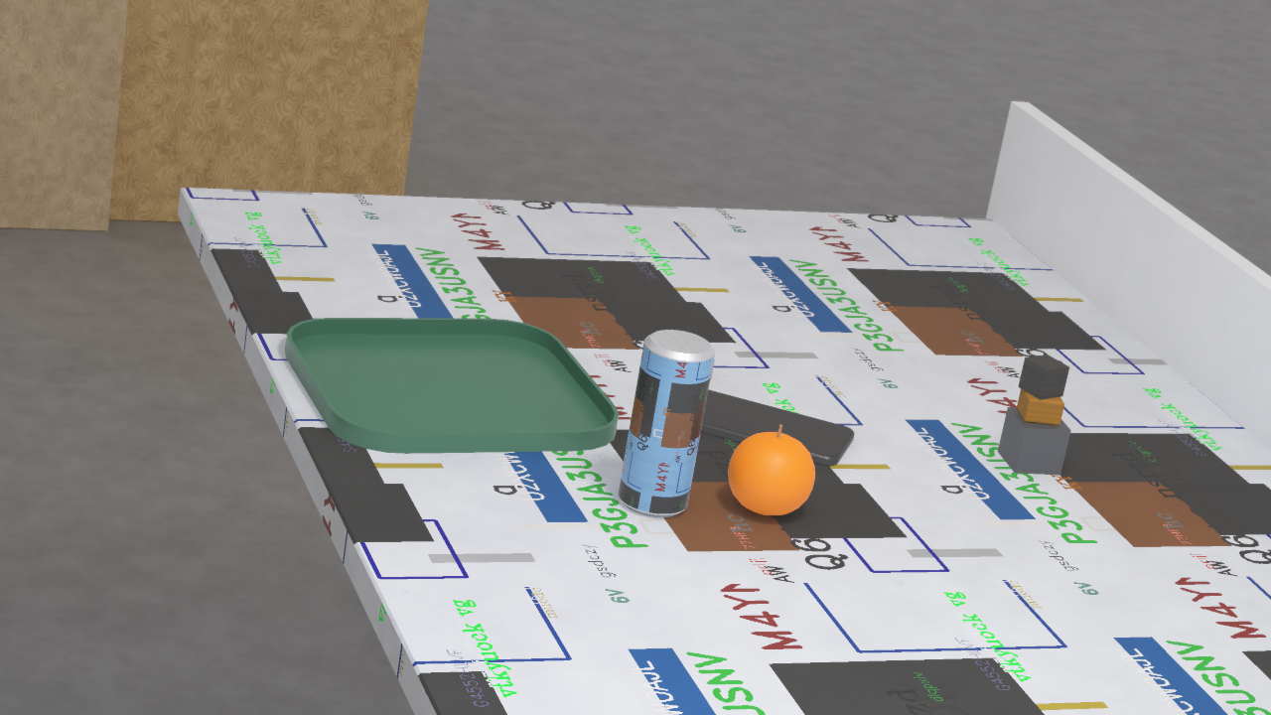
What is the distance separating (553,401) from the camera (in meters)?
2.161

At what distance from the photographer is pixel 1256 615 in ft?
6.568

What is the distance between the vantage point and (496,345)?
2.254 meters

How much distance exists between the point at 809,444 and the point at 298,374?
1.360ft

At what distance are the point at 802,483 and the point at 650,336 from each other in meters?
0.163

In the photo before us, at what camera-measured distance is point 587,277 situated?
96.42 inches

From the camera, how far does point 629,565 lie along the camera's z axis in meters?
1.914

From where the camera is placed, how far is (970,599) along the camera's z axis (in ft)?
6.399

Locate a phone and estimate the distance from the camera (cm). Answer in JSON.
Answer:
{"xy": [763, 417], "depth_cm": 218.5}

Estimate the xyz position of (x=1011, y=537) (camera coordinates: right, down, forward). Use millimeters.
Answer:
(291, 140, 2062)

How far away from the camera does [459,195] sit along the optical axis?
4.817 metres

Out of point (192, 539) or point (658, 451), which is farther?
point (192, 539)

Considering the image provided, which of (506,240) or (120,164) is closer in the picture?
(506,240)

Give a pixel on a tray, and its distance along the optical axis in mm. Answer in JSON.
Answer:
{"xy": [449, 385], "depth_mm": 2158}

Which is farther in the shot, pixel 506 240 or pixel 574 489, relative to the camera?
pixel 506 240

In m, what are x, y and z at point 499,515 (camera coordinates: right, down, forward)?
(-0.100, 0.116, 1.956)

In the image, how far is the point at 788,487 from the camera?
199.8 cm

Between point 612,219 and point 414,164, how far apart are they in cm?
237.1

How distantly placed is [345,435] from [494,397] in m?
0.161
